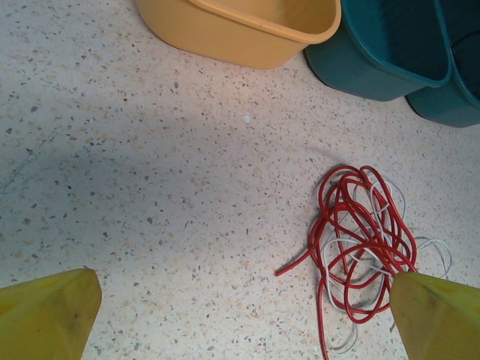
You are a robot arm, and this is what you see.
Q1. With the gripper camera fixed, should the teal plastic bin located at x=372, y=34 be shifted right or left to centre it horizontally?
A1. Left.

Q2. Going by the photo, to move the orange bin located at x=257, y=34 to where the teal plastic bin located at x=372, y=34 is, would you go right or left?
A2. Right.

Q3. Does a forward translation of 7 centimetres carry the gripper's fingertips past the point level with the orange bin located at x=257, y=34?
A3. No.

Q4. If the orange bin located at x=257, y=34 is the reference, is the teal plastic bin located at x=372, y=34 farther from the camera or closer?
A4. Farther.

